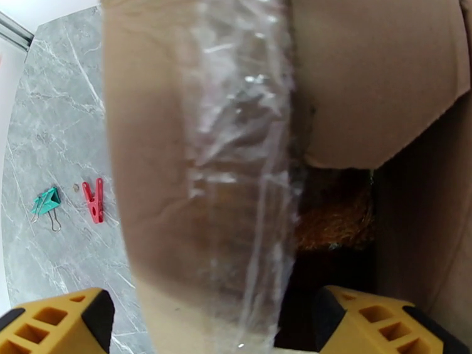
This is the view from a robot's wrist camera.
To line up with the green binder clip at (47,202), should the gripper head left or head right? Return JSON.
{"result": "left"}
Can you tell me which way the gripper should slide sideways to line up with the red clothespin at (95,200)? Return JSON.
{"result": "left"}
